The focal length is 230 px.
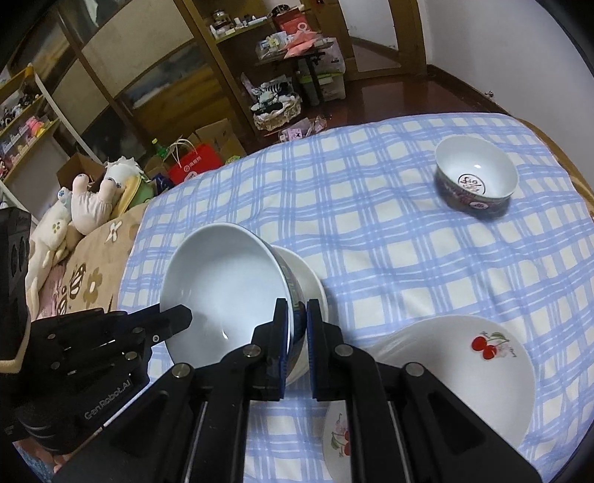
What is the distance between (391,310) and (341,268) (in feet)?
0.22

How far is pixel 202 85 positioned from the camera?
1011mm

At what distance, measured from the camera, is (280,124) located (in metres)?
1.11

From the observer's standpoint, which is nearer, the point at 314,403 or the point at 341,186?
the point at 314,403

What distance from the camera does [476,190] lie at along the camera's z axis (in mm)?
227

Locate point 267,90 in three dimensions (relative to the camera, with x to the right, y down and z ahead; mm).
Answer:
(-165, -850, 1085)

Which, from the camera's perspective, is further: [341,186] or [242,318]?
[341,186]

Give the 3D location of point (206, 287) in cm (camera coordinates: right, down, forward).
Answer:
(-6.9, 3.4, 16.3)

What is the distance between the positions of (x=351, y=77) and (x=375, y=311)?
76.81 inches

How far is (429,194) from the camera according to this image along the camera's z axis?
0.25 metres

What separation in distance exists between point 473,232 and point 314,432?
263 mm

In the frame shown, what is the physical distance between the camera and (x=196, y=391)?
0.06 metres

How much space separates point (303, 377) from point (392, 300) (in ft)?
0.38

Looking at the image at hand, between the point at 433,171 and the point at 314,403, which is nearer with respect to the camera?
the point at 314,403

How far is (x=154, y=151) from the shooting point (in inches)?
50.51

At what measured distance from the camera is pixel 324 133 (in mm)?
394

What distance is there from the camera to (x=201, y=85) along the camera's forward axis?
3.321 ft

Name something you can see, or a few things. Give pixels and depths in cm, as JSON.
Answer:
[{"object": "small patterned bowl", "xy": [476, 178], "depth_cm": 23.2}, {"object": "red paper bag", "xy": [195, 163], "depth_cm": 91.0}]
